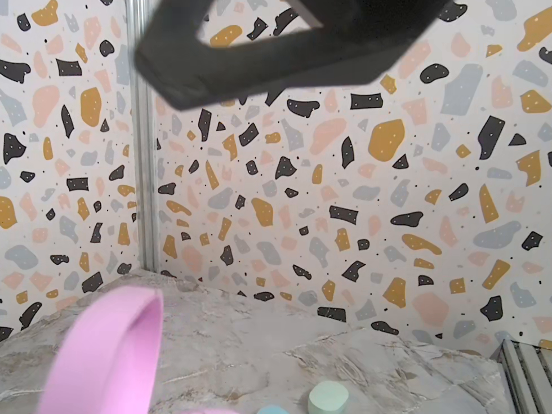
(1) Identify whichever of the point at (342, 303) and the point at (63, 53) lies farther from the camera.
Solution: point at (342, 303)
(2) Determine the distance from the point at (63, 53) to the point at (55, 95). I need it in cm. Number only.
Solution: 6.6
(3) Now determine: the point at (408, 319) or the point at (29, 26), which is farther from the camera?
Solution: point at (408, 319)
